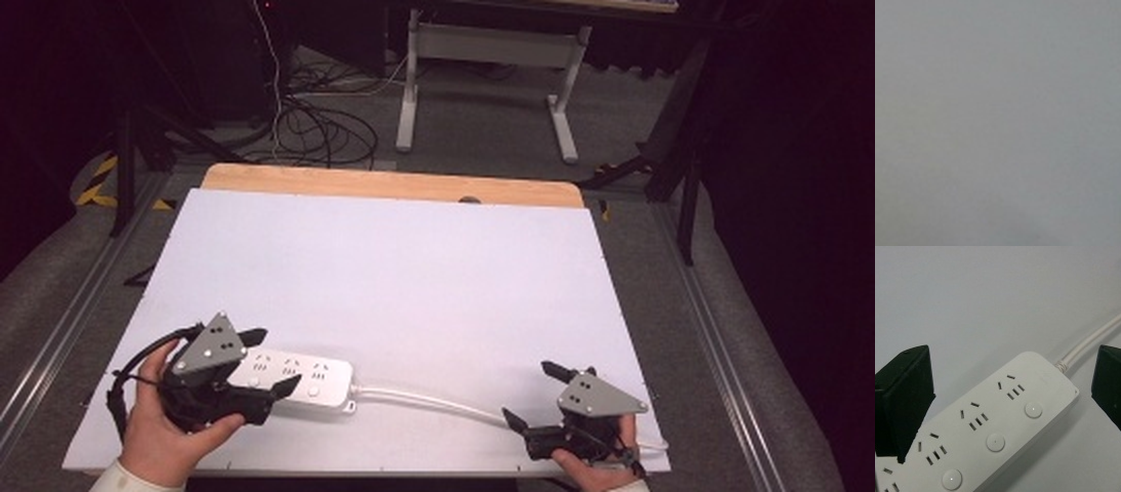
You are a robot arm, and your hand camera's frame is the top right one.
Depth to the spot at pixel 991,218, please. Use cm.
It's about 17.6 centimeters away.
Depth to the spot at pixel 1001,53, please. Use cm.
It's about 26.8 centimeters away.
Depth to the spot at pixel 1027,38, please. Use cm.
It's about 29.0 centimeters away.
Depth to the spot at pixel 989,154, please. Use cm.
It's about 20.3 centimeters away.
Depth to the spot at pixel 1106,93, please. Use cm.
It's about 26.5 centimeters away.
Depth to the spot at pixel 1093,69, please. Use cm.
It's about 28.1 centimeters away.
